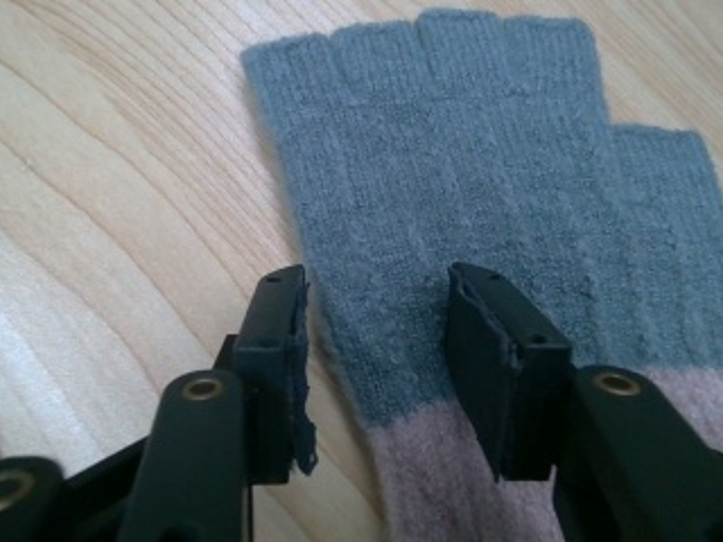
Estimate how far from the lens the point at (x=129, y=344) is. Tell me briefly.

About 10.8 cm from the camera.

What's farther from the viewpoint: the point at (x=507, y=107) or the point at (x=267, y=405)? Tell me briefly.

The point at (x=507, y=107).

The point at (x=507, y=107) and the point at (x=129, y=344): distance? Tell me briefly.

About 10.1 cm apart.

So how far away from us is the point at (x=213, y=168) in this picture? Answer in a sentence.

The camera is 12.1 cm from the point at (x=213, y=168).

Camera distance of the point at (x=319, y=186)? Answer in a sentence.

The point at (x=319, y=186) sits about 10.2 cm away.

How far from the camera would you say the point at (x=425, y=136) is? Tell me briefly.

Roughly 10.8 cm.

Distance from the point at (x=213, y=168) to the point at (x=267, y=405)? Tell me briefly.

Somewhere around 7.4 cm.

depth of the point at (x=80, y=48)
Answer in a sentence.

The point at (x=80, y=48) sits about 12.6 cm away.

